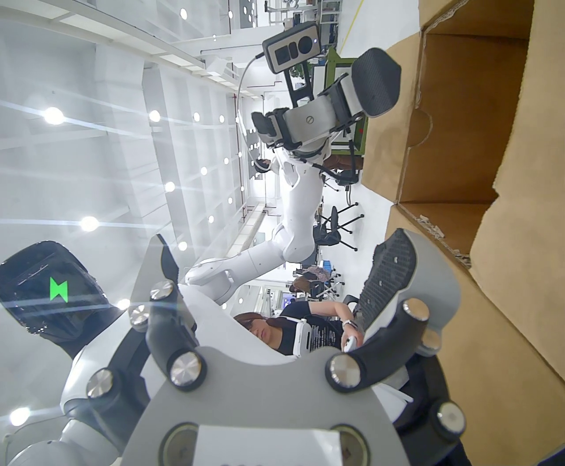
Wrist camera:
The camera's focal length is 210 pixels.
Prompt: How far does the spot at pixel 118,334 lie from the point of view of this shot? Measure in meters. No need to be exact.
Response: 0.34

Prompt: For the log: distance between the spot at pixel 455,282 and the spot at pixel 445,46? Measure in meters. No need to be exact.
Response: 0.37

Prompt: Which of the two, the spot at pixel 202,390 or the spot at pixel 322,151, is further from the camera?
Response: spot at pixel 322,151

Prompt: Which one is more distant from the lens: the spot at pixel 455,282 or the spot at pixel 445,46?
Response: spot at pixel 445,46

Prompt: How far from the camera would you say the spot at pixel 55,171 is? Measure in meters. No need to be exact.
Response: 2.93

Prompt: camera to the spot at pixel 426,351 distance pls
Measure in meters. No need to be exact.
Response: 0.07

